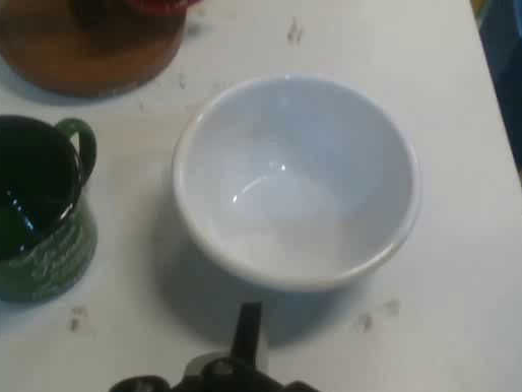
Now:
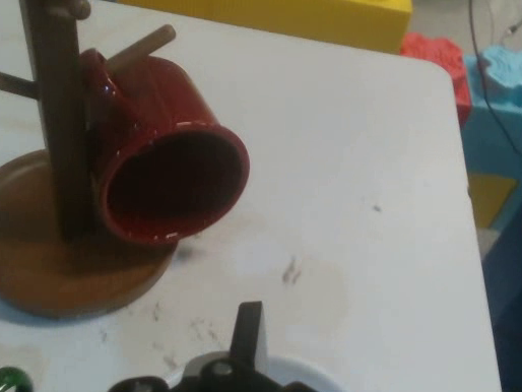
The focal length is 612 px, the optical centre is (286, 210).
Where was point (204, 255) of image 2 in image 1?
[212, 29]
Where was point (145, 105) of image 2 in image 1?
out of view
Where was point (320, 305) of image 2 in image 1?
[328, 56]
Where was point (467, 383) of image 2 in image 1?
[468, 99]
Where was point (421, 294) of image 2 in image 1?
[419, 33]
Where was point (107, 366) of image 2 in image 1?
[149, 128]
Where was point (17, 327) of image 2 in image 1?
[61, 108]
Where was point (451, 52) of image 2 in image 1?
out of view
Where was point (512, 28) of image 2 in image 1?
out of view
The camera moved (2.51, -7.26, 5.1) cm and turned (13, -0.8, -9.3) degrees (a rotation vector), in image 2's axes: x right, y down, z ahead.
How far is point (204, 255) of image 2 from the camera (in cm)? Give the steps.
Same point in image 1: (212, 29)
Lens distortion: small
With the camera's turn undone = (212, 29) rotated by (-13, 0.8, 9.3) degrees = (241, 164)
Parallax in y = 164 - 255 = -91 px
Pixels from centre = 164 - 210 = -46 px
Depth = (focal length * move down - pixels from centre * move ahead) / parallax = (612 * (-7.26) - (-46) * 5.1) / (-91) = (-4443.12 - (-234.6)) / (-91) = -4208.52 / (-91) = 46.2 cm
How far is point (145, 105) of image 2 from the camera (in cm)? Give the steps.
Same point in image 1: out of view, so can't triangulate
Depth by eye: about 37.8 cm
